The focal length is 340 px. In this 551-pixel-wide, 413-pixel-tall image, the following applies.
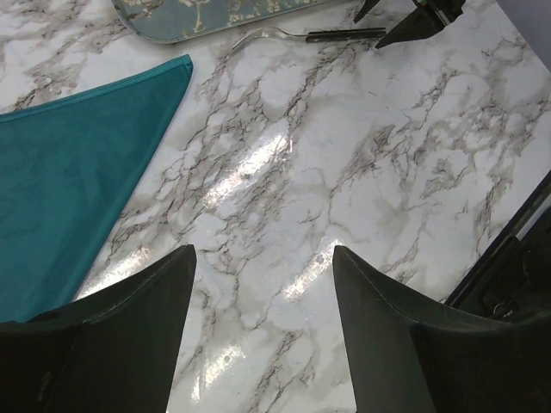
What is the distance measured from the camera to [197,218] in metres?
0.353

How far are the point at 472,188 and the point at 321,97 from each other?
0.240 meters

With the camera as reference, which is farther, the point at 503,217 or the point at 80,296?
the point at 503,217

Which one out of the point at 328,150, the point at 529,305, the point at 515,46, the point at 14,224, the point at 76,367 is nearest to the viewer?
the point at 76,367

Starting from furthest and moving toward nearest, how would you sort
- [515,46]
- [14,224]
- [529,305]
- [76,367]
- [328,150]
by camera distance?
[515,46], [529,305], [328,150], [14,224], [76,367]

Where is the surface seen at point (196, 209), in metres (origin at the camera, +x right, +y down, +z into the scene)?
(-0.085, -0.001, 0.354)

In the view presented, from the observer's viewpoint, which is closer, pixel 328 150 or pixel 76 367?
pixel 76 367

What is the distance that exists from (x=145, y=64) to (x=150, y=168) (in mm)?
115

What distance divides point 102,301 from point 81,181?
28.8 cm

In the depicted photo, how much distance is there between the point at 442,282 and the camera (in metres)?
0.420

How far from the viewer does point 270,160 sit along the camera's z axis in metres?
0.383

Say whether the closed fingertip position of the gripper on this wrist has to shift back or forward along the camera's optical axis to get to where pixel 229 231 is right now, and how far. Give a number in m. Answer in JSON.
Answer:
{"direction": "forward", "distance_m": 0.210}

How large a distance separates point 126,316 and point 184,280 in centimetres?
4.9

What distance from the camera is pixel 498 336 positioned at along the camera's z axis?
0.042 meters

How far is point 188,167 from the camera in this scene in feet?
1.173

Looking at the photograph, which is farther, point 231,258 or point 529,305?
point 529,305

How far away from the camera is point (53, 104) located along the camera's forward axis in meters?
0.330

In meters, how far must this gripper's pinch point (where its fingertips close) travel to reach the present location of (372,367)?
0.071

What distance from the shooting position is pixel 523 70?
1.673 feet

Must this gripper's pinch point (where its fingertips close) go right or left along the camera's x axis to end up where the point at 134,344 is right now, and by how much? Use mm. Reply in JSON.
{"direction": "left", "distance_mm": 31}

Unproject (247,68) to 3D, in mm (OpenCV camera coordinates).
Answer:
(-35, -166, 391)

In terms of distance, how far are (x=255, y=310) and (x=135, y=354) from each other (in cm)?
27.6

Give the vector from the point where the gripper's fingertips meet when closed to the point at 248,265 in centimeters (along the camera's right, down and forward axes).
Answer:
(-2.5, 4.0, 21.1)

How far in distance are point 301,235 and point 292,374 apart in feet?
0.489

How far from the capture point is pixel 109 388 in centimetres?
7.5

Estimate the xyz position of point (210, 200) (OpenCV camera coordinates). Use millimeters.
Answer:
(-72, -11, 359)

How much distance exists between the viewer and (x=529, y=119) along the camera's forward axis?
19.65 inches
